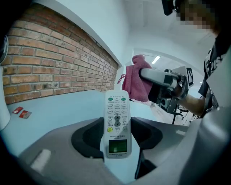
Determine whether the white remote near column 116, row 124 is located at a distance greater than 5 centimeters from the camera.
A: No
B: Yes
B

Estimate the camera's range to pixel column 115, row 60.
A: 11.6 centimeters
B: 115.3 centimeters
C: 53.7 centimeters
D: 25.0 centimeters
B

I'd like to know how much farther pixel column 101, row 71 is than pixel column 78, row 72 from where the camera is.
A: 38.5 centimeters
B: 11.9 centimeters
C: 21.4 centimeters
A

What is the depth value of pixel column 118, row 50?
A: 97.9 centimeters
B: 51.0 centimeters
A

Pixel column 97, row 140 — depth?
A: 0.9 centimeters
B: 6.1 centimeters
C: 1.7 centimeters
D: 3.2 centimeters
B

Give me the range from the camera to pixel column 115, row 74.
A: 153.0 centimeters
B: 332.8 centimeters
A

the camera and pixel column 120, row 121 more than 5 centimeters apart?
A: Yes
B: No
A

